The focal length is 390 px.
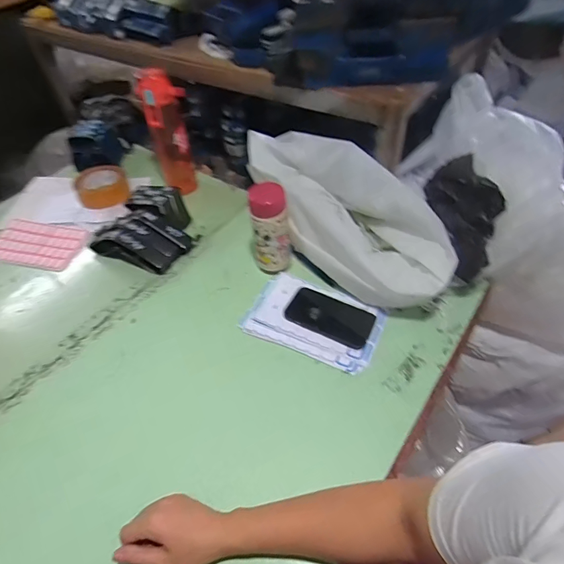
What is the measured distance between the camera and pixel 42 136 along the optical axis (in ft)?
4.81

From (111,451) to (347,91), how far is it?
2.127ft

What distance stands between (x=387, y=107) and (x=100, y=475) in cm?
66.6

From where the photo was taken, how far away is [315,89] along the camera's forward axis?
2.191 ft

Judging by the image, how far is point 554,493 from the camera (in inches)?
8.71

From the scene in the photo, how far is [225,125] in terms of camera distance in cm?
89.2

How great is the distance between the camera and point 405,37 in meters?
0.58

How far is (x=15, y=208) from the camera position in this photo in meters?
0.93

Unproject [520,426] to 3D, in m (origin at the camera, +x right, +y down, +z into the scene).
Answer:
(0.607, 0.368, 0.992)

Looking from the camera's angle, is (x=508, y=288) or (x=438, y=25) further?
(x=508, y=288)

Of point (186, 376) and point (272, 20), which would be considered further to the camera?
point (272, 20)

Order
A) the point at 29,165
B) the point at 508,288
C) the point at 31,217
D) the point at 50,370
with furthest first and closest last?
the point at 29,165 > the point at 31,217 > the point at 508,288 > the point at 50,370

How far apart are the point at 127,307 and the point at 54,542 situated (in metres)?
0.37

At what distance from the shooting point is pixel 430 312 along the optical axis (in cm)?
66.2

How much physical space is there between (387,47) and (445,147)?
0.21 metres

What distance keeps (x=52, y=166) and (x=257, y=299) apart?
1.16 m

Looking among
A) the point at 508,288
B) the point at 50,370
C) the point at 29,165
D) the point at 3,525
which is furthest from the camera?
the point at 29,165

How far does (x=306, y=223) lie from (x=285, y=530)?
0.46 meters

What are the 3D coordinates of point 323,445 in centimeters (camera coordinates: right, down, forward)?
(5.8, 23.1, 55.0)

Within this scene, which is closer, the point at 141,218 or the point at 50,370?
the point at 50,370

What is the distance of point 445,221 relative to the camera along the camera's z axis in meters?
0.63

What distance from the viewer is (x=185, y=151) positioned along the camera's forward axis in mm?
859

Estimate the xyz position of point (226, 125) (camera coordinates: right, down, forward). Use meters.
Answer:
(-0.127, -0.357, 0.891)
